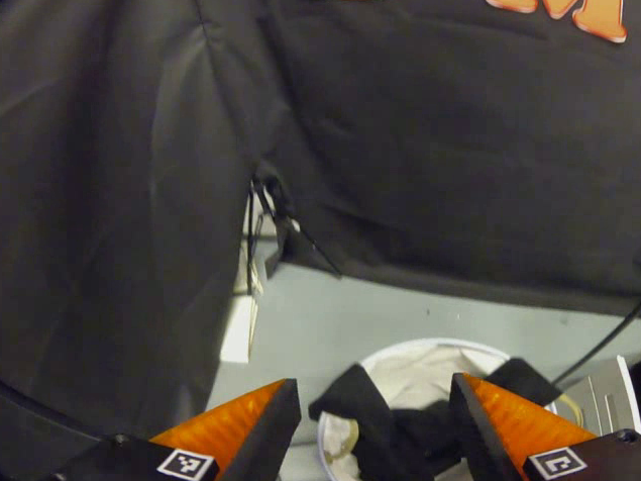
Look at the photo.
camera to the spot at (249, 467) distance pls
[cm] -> 7.5 cm.
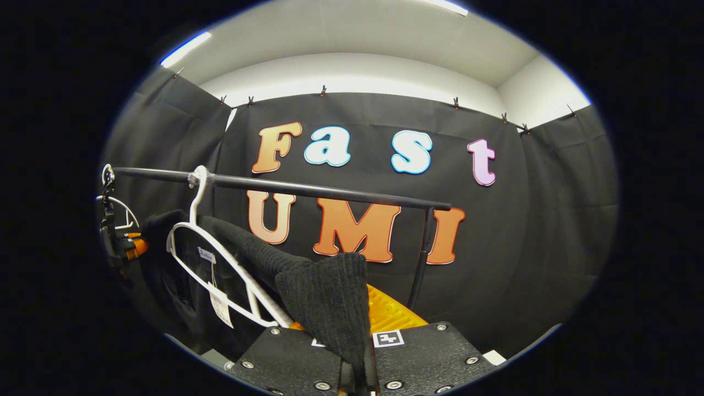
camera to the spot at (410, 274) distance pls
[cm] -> 69.7 cm.
